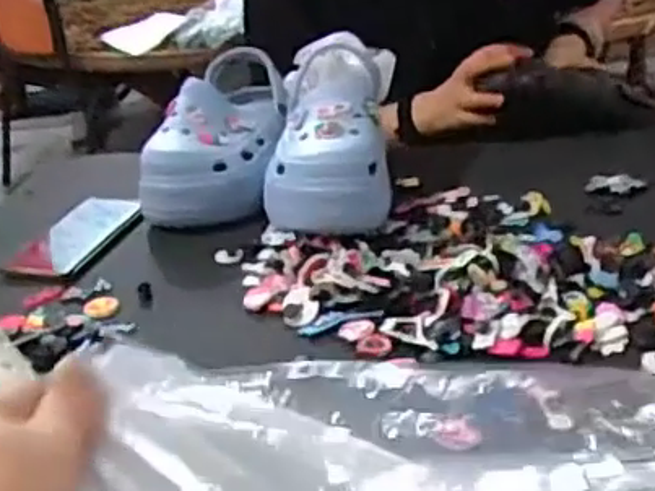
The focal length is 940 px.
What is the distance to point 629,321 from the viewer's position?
670 mm

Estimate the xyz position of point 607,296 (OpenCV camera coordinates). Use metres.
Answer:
(0.209, 0.038, 0.712)

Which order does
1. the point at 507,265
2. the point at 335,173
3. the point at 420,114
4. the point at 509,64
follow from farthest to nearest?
the point at 420,114 → the point at 509,64 → the point at 335,173 → the point at 507,265

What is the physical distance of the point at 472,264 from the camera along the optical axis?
725mm

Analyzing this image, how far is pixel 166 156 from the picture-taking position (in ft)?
2.823

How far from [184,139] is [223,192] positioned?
65 mm

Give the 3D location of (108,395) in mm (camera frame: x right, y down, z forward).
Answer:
(-94, 64, 397)

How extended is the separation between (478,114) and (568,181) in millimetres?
149

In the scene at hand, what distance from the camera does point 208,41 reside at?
2.756 metres

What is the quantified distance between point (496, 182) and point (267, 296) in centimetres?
32.0

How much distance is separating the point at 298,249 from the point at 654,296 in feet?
0.895

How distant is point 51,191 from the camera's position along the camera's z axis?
1.176 m

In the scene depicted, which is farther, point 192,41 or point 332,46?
point 192,41

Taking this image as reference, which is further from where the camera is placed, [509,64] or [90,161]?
[90,161]

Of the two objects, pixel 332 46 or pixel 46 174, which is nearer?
pixel 332 46

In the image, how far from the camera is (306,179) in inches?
31.60

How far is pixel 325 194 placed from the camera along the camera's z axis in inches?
31.58

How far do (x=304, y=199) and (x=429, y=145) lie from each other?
346mm

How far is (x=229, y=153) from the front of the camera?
34.39 inches

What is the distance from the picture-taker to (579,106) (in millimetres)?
985

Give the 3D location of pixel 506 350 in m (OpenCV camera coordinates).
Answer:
(0.123, 0.072, 0.651)

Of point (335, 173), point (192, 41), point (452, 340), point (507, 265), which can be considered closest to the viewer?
point (452, 340)

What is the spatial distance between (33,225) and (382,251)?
554 millimetres
